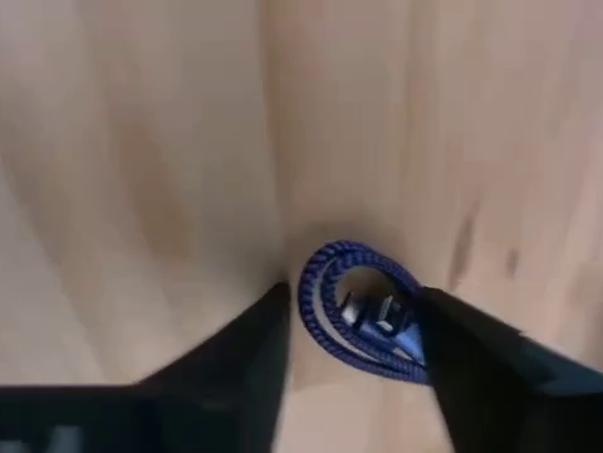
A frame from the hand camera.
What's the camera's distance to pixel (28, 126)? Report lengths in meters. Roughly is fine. 0.07
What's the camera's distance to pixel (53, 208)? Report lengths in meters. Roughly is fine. 0.08
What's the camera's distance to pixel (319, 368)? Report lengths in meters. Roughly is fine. 0.12
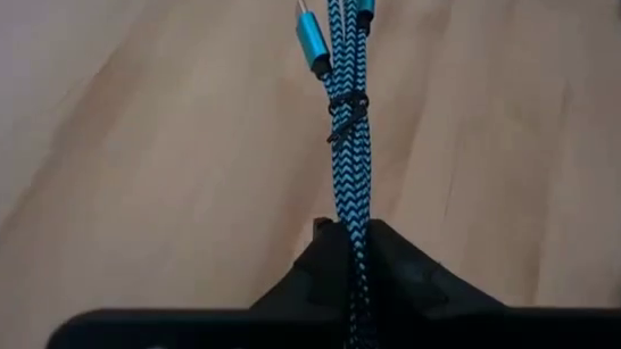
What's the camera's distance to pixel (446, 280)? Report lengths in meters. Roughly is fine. 0.07
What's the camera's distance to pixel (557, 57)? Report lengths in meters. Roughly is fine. 0.25
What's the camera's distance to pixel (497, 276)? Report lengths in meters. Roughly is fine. 0.20
